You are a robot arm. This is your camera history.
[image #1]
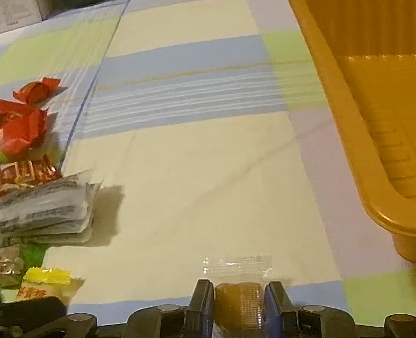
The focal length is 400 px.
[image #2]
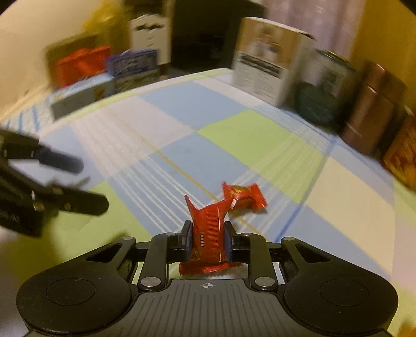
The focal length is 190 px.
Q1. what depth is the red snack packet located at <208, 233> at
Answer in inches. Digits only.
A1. 5

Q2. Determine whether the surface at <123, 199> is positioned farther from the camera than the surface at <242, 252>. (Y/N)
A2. Y

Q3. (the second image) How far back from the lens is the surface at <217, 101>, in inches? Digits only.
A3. 14

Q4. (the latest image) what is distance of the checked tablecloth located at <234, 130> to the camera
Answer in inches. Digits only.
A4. 11

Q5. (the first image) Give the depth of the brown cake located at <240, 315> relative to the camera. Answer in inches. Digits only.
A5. 5

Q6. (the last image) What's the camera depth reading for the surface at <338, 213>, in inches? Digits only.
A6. 8

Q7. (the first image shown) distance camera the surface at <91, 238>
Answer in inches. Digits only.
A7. 9

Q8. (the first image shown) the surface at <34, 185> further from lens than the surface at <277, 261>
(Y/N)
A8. Y

